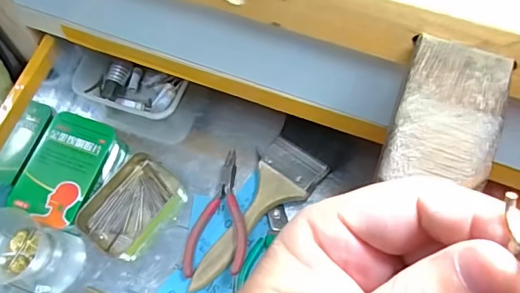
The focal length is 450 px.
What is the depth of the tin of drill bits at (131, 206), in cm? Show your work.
Opposite edges: (168, 170), (96, 246)
Physical span ≈ 10.0 cm
Span in the image = √((168 − 96)² + (246 − 170)²) = 105 px
Distance = focal length × physical span / span in the image = 450 × 10.0 / 105 = 42.9 cm
